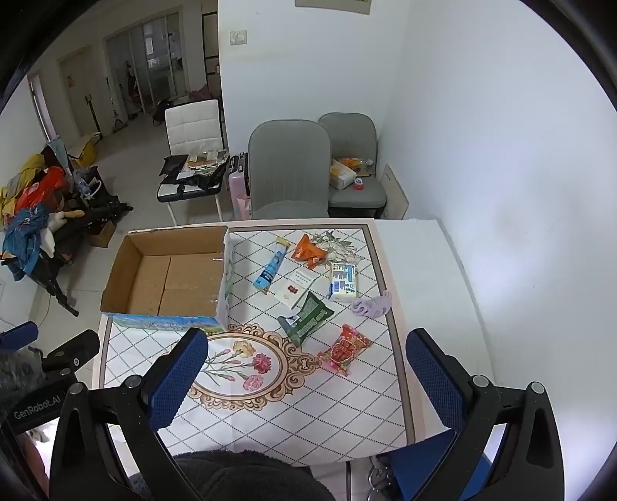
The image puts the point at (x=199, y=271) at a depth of 62.8 cm.
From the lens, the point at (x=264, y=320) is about 57.5 cm away.
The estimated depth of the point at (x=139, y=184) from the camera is 197.4 cm.
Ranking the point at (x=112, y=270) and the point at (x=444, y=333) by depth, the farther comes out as the point at (x=444, y=333).
